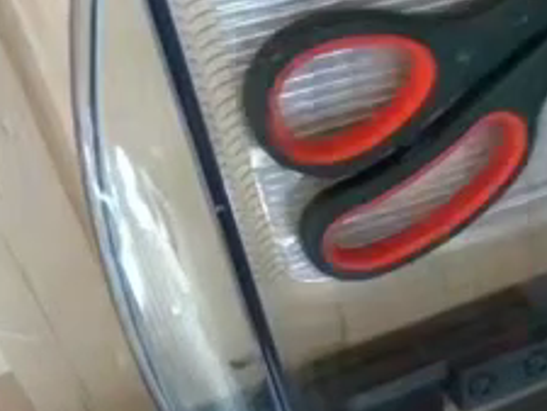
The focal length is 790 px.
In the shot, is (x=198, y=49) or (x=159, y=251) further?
(x=159, y=251)

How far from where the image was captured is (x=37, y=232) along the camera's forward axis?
20.3cm

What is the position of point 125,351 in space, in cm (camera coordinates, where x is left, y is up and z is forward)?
(3.9, -4.0, 22.6)

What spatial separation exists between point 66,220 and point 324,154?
63 mm

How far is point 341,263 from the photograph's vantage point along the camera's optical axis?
0.708ft

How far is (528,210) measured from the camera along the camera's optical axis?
23.5 centimetres

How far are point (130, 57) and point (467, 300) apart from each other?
0.126 meters

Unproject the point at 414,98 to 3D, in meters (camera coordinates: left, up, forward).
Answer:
(-0.035, 0.027, 0.196)

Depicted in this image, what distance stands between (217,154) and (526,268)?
109 mm

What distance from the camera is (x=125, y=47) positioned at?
0.187 m

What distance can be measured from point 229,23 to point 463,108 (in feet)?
0.195

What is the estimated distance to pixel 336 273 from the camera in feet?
0.716

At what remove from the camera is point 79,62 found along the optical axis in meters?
0.184

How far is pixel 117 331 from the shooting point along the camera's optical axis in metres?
0.223

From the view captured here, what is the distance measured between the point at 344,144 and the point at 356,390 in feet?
0.255

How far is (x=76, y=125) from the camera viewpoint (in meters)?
0.188

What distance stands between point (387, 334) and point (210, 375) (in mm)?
55

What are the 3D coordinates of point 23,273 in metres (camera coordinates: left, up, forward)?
(0.058, -0.017, 0.208)

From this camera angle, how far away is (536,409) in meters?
0.242
